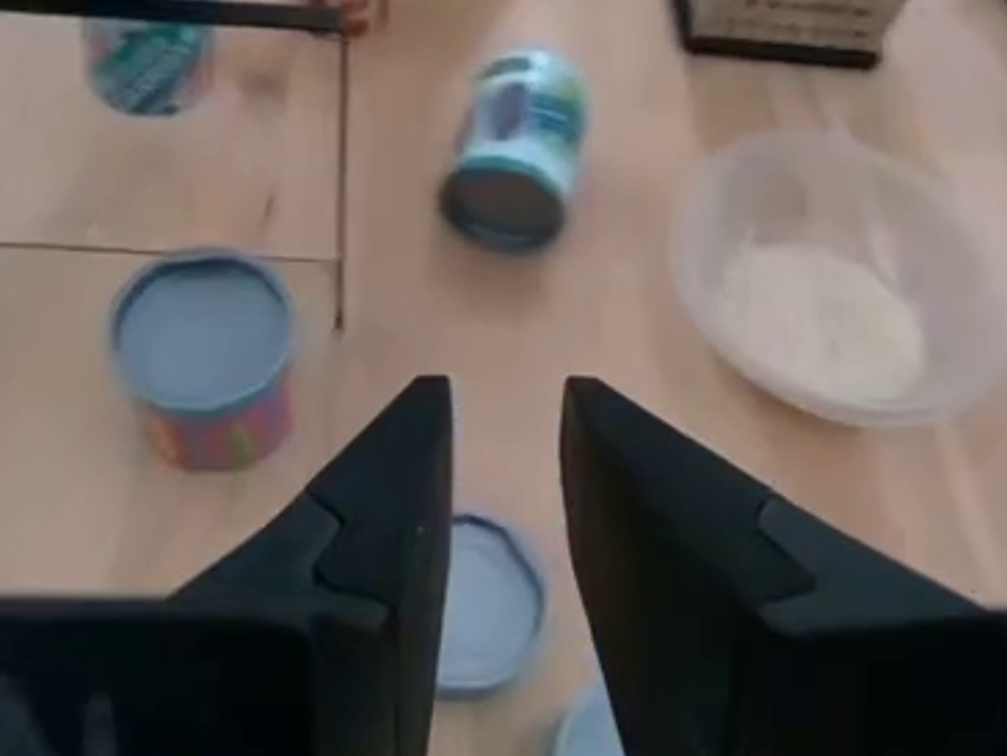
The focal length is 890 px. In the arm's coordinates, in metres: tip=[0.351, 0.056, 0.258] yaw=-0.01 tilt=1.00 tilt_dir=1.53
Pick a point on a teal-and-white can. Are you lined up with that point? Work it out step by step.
Teal-and-white can: at (514, 175)
Going straight down, the gripper lands at: (405, 754)
Error right in the picture ≈ 0.045 m
Error up in the picture ≈ 0.234 m
Picture right, in the arm's axes = (cos(yaw), sin(yaw)) = (cos(-0.01), sin(-0.01)) = (1.000, -0.010)
Picture up, in the arm's axes = (-sin(yaw), cos(yaw)) = (0.010, 1.000)
Move = error right · picture right + error up · picture up = 0.045 · (1.000, -0.010) + 0.234 · (0.010, 1.000) = (0.047, 0.234) m
Goal = tip + move = (0.351, 0.056) + (0.047, 0.234) = (0.398, 0.290) m
Distance to move = √(0.047² + 0.234²) = 0.239 m
Lined up (within 0.02 m)? 0.239 ≥ 0.02, so no
